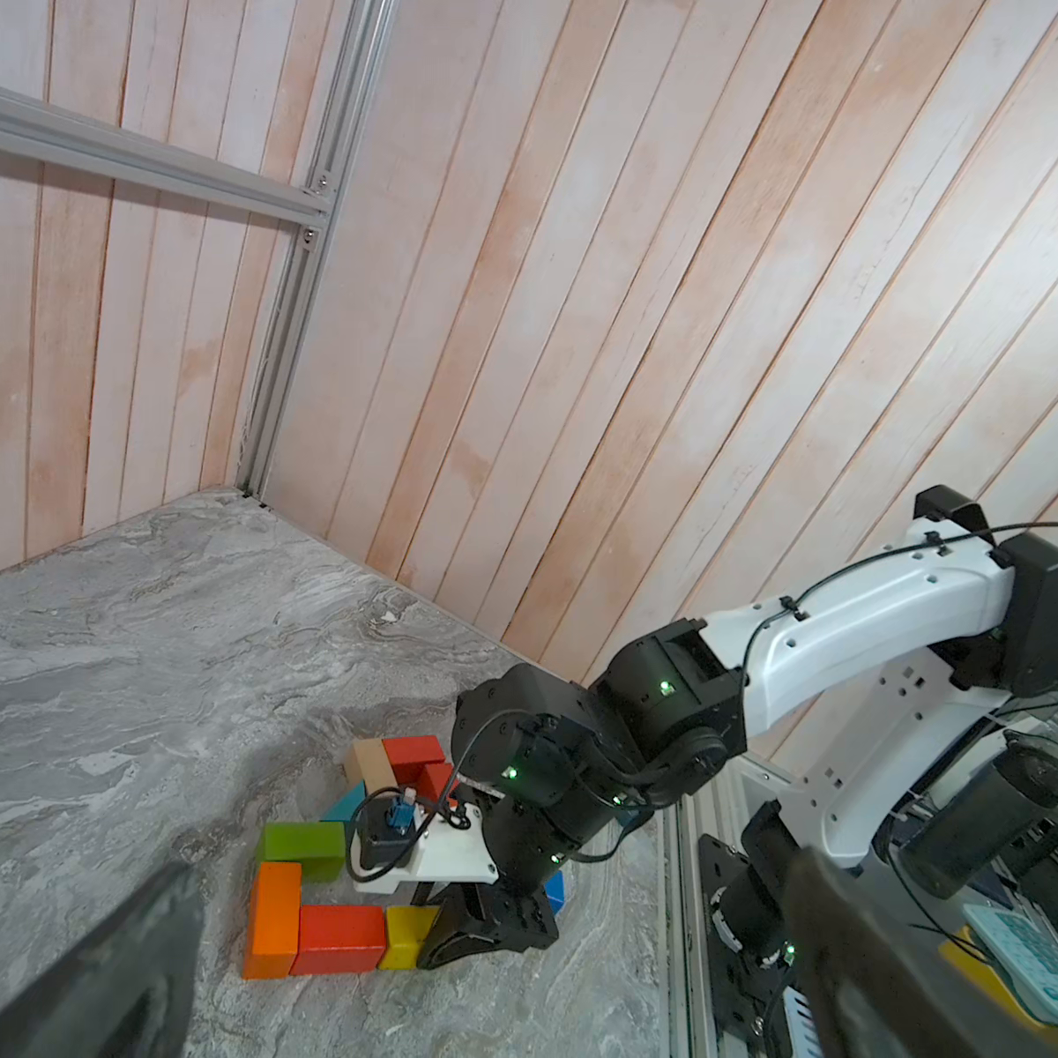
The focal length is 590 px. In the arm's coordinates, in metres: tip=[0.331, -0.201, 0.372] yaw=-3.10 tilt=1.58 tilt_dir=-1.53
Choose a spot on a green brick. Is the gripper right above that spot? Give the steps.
Green brick: at (293, 843)
Going straight down, the gripper lands: below the image
Offset right in the image ~ -0.031 m
Offset up in the image ~ 0.238 m
Image right, in the arm's axes = (cos(yaw), sin(yaw)) = (cos(-3.10), sin(-3.10)) = (-0.999, -0.042)
Image up, in the arm's axes = (-sin(yaw), cos(yaw)) = (0.042, -0.999)
Move = offset right * image right + offset up * image up = -0.031 * (-0.999, -0.042) + 0.238 * (0.042, -0.999) = (0.041, -0.236) m
Target = tip + move = (0.331, -0.201) + (0.041, -0.236) = (0.372, -0.437) m
Length of the move = sqrt(0.041**2 + (-0.236)**2) = 0.240 m
Lined up (within 0.02 m)? 0.240 >= 0.02, so no
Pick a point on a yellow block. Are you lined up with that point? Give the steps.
Yellow block: at (405, 920)
Going straight down, the gripper lands: below the image
Offset right in the image ~ 0.061 m
Offset up in the image ~ 0.208 m
Image right, in the arm's axes = (cos(yaw), sin(yaw)) = (cos(-3.10), sin(-3.10)) = (-0.999, -0.042)
Image up, in the arm's axes = (-sin(yaw), cos(yaw)) = (0.042, -0.999)
Move = offset right * image right + offset up * image up = 0.061 * (-0.999, -0.042) + 0.208 * (0.042, -0.999) = (-0.052, -0.210) m
Target = tip + move = (0.331, -0.201) + (-0.052, -0.210) = (0.279, -0.411) m
Length of the move = sqrt((-0.052)**2 + (-0.210)**2) = 0.216 m
Lined up (within 0.02 m)? 0.216 >= 0.02, so no
